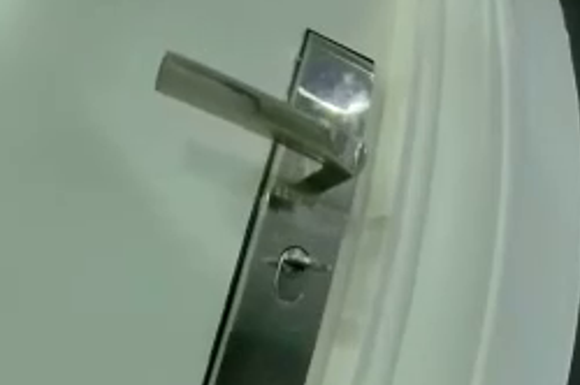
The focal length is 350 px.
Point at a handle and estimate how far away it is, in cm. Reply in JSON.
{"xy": [212, 91], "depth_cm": 18.0}
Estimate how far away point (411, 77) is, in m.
0.277
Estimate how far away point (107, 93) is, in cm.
23.5
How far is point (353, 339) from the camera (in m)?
0.237
